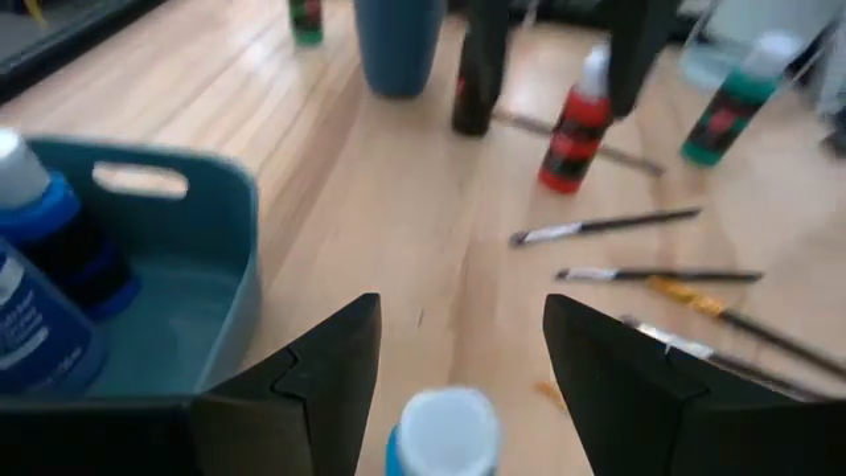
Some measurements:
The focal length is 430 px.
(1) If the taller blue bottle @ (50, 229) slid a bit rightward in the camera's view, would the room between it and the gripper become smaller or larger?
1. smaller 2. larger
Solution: 1
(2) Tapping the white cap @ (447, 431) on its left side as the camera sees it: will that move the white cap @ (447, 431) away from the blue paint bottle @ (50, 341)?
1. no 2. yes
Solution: 2
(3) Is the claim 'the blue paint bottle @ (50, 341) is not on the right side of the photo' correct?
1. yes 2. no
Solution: 1
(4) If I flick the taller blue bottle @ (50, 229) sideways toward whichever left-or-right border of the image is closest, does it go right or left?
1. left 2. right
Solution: 1
